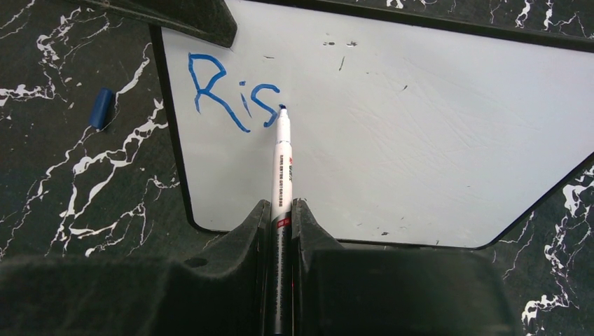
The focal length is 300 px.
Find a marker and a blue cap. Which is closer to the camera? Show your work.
Marker: at (279, 297), depth ~ 11.1 cm
Blue cap: at (104, 97), depth ~ 30.3 cm
Comparison: 11.1 < 30.3
Closer: marker
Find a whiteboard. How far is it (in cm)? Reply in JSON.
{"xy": [442, 117], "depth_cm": 19.6}
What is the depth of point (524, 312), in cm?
33.7
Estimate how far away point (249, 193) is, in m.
0.247
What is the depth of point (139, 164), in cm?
30.6
